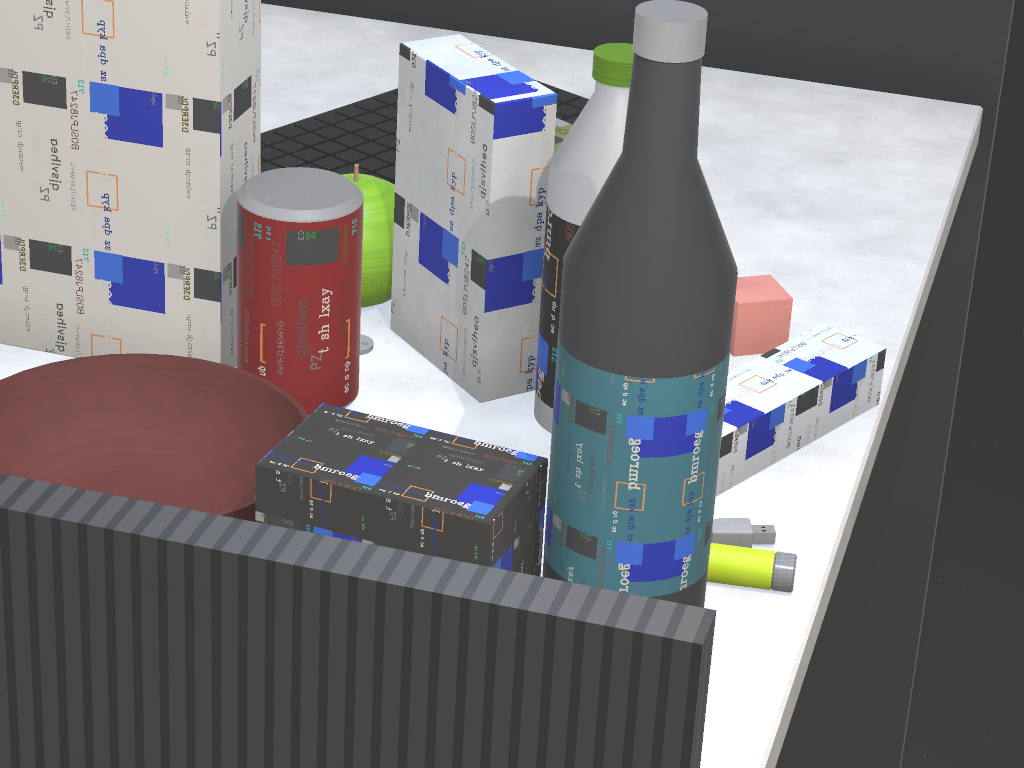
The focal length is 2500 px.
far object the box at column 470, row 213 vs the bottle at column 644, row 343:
the box
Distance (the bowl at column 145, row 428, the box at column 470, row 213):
0.21 metres
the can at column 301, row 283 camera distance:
1.30 metres
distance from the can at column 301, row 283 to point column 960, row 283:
0.74 metres
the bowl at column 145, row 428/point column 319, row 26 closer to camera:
the bowl at column 145, row 428
